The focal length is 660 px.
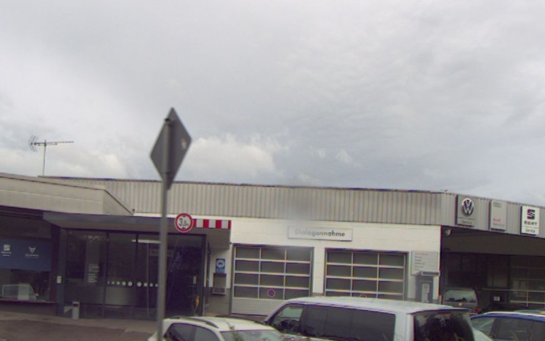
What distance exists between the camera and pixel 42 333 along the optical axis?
17.9 meters

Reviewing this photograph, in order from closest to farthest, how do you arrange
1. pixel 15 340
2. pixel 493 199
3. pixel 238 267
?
pixel 15 340 → pixel 238 267 → pixel 493 199

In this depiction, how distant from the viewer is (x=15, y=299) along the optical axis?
2170cm

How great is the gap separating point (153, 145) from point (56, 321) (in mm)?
15318

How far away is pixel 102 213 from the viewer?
2086 cm

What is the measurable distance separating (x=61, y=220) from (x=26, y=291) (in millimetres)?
3618

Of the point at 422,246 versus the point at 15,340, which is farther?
the point at 422,246

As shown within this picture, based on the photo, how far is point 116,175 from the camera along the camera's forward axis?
96.0 ft

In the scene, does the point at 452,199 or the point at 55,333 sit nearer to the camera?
the point at 55,333

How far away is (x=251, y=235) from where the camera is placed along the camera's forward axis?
29392 millimetres

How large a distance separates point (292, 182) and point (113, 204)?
8.46 m

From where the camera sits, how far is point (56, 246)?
2292 centimetres

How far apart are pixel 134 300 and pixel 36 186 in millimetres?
5321

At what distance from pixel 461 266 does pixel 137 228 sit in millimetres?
23070

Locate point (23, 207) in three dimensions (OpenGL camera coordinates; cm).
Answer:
(-874, -119, -2235)

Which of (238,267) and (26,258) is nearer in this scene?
(26,258)

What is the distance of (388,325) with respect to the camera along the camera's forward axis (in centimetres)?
1090

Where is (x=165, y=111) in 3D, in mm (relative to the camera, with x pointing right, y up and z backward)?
(-1055, 555, -6524)

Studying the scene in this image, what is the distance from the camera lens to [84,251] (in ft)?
93.5

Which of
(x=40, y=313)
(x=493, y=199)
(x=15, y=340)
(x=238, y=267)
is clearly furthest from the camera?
(x=493, y=199)

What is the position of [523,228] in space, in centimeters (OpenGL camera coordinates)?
(1135, -269, -3285)

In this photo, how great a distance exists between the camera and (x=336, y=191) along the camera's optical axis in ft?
98.1

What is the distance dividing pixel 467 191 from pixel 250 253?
9.84 m
